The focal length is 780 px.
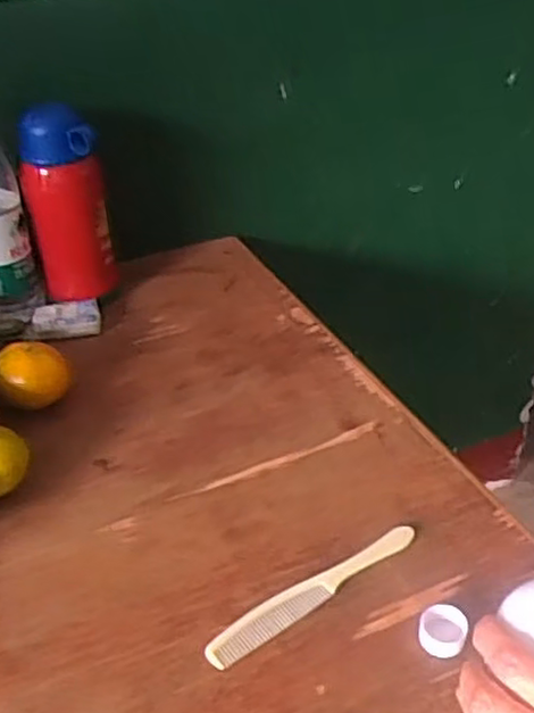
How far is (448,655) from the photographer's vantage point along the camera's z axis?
0.500 m

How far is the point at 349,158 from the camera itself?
1.006 m

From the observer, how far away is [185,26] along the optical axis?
0.828 metres

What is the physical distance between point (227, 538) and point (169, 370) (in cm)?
21.9

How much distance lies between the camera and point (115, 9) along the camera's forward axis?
791 mm

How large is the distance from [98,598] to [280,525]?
142 millimetres

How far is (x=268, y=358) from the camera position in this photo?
0.766 m

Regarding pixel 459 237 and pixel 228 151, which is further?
pixel 459 237

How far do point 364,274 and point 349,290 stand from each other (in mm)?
32

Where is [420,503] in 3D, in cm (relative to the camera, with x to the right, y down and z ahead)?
(12.1, 11.5, 61.1)

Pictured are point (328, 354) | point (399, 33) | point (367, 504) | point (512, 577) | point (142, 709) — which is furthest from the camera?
point (399, 33)

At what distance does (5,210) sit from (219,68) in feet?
0.946

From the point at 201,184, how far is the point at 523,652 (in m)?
0.726

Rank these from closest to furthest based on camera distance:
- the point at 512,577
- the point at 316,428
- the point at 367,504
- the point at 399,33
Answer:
1. the point at 512,577
2. the point at 367,504
3. the point at 316,428
4. the point at 399,33

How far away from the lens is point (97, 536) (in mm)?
590

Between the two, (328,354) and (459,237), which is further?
(459,237)

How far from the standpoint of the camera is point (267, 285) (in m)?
0.865

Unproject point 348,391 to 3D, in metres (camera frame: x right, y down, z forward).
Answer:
(0.075, 0.033, 0.724)

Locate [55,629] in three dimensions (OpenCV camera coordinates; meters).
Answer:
(-0.144, 0.186, 0.528)

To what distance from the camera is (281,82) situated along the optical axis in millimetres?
909

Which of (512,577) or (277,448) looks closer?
(512,577)

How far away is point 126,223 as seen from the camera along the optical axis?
958 mm

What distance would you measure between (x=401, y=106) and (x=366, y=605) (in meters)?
0.674
